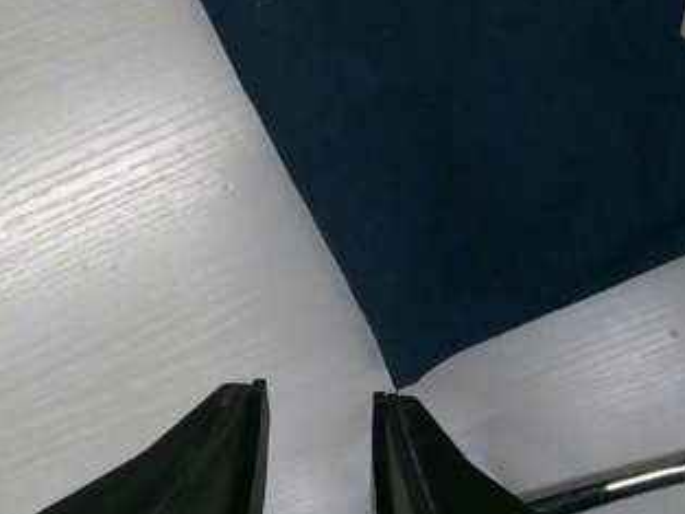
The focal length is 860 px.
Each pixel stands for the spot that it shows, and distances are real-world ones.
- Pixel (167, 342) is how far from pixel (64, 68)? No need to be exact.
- 11 cm.
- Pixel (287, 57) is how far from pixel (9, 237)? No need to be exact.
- 12 cm.
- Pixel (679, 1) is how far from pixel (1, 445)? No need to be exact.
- 31 cm.
